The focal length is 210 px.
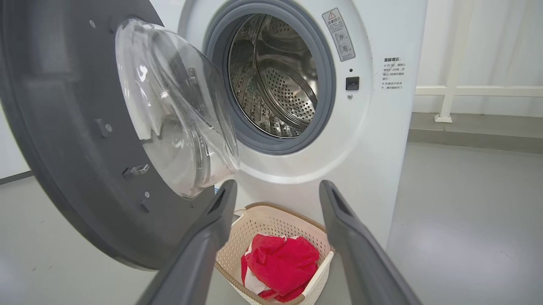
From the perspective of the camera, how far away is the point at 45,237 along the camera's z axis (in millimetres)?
803

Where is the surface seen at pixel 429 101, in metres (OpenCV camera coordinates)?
(0.815, -0.258, 1.018)

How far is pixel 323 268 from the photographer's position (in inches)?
15.41

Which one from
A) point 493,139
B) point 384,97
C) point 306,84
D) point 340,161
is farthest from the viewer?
point 493,139

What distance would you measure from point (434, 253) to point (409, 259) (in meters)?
0.071

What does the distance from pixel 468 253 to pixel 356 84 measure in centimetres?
52.8

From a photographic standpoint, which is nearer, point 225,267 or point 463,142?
point 225,267

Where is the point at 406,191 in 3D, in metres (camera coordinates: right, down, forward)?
(0.492, 0.140, 0.730)

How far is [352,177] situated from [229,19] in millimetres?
408

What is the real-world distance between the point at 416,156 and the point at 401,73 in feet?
2.569

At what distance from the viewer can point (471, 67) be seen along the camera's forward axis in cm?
88.0

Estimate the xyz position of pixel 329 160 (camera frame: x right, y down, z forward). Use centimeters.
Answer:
(13.3, 1.8, 45.3)

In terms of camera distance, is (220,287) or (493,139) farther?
(493,139)

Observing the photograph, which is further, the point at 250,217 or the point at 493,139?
the point at 493,139

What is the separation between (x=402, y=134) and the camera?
13.39 inches

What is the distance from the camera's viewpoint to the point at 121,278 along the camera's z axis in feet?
1.972

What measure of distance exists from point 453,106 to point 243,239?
1.199 meters

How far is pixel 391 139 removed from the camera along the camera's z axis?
13.83 inches

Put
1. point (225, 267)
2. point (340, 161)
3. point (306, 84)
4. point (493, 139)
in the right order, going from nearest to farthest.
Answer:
1. point (340, 161)
2. point (225, 267)
3. point (306, 84)
4. point (493, 139)

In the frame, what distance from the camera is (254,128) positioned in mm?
609

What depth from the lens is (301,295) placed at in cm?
34.2

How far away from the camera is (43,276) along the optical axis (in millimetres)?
641

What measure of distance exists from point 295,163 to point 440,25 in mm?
968
